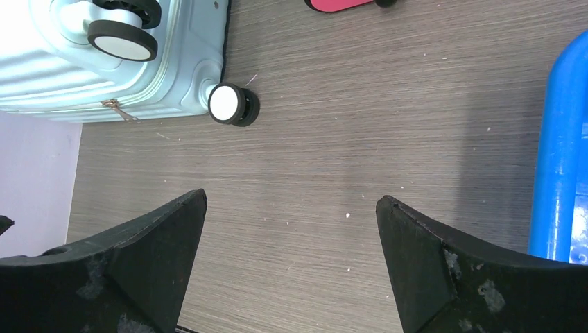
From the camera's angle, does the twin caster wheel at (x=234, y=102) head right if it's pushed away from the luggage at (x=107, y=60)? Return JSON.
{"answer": "yes"}

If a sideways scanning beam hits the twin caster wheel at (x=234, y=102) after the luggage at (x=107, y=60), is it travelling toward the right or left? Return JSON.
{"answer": "right"}

